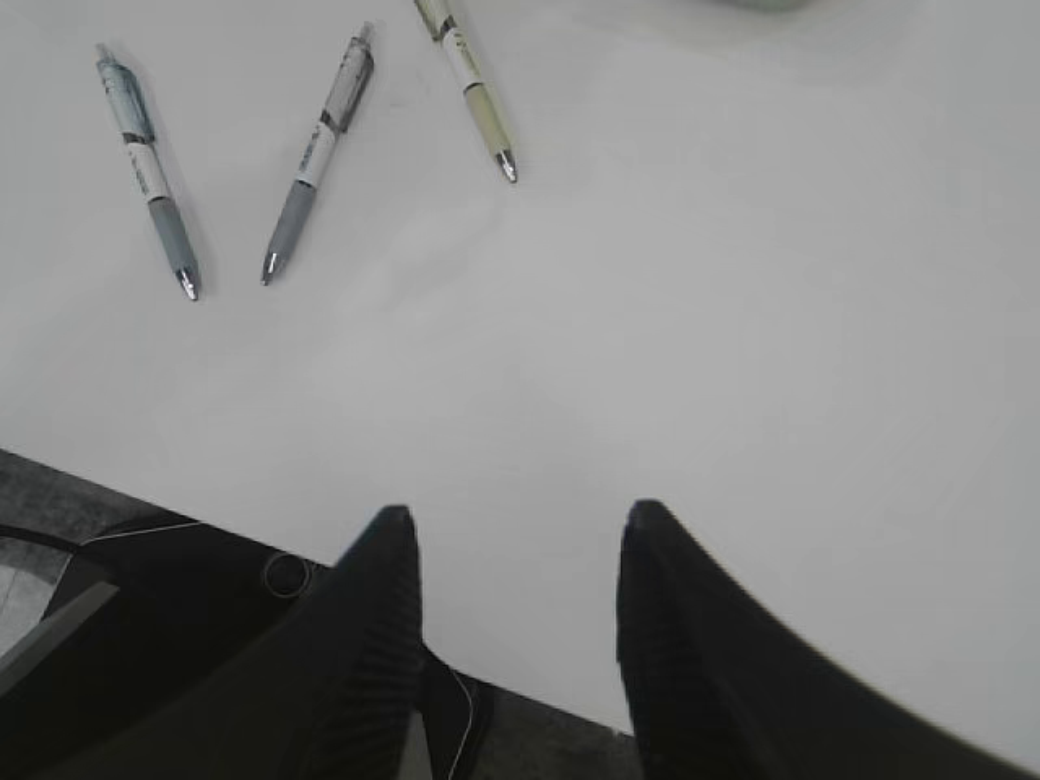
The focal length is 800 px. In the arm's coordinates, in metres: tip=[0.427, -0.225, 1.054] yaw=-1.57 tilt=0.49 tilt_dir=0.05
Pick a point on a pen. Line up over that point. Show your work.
Pen: at (121, 82)
Where the gripper would land: (517, 447)
Gap right in the picture ≈ -0.205 m
Gap up in the picture ≈ 0.188 m
Picture right, in the arm's axes = (cos(yaw), sin(yaw)) = (cos(-1.57), sin(-1.57)) = (0.001, -1.000)
Picture up, in the arm's axes = (-sin(yaw), cos(yaw)) = (1.000, 0.001)
Move = gap right * picture right + gap up * picture up = -0.205 * (0.001, -1.000) + 0.188 * (1.000, 0.001) = (0.188, 0.205) m
New position = tip + move = (0.427, -0.225) + (0.188, 0.205) = (0.615, -0.020) m
Length of the move = sqrt(0.188^2 + 0.205^2) = 0.278 m
Lined up before the move (within 0.02 m)? 0.278 >= 0.02, so no
